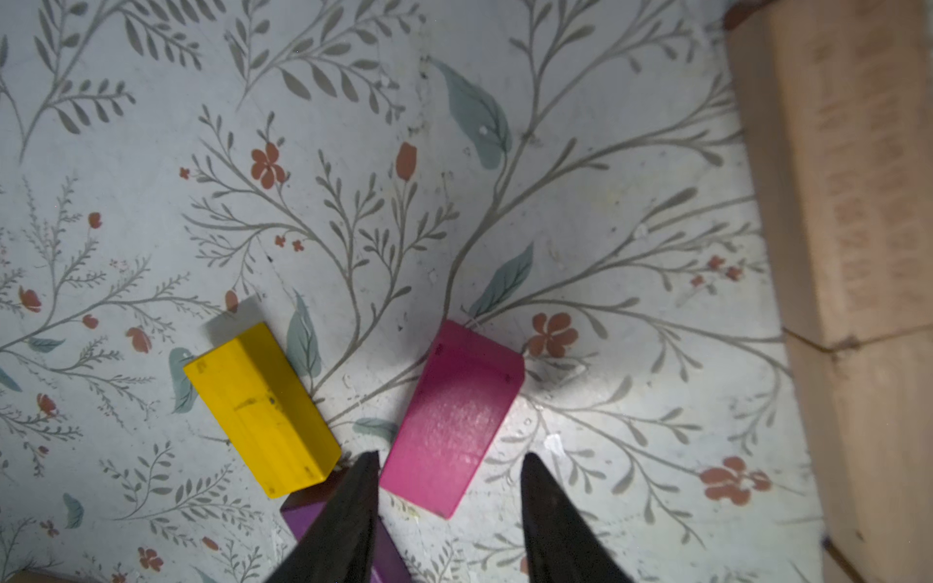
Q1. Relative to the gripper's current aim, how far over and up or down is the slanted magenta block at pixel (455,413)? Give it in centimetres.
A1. right: 0.0, up: 0.9

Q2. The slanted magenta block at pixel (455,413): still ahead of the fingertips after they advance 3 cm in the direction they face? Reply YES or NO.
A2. NO

